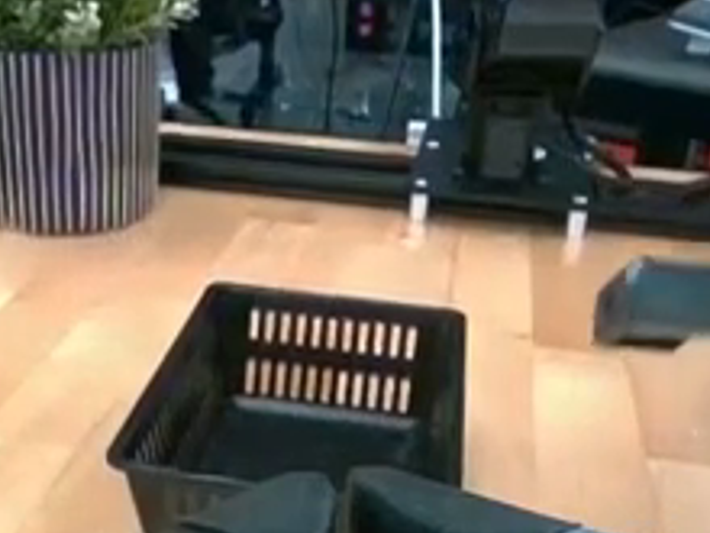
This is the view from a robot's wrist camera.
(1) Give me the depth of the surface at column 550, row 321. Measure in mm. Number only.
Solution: 589
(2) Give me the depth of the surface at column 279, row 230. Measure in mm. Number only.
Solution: 688
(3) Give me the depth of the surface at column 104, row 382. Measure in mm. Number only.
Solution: 485
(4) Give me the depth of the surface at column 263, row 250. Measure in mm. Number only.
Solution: 655
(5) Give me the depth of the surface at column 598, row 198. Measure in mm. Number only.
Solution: 739
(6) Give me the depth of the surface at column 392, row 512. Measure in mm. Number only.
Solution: 84
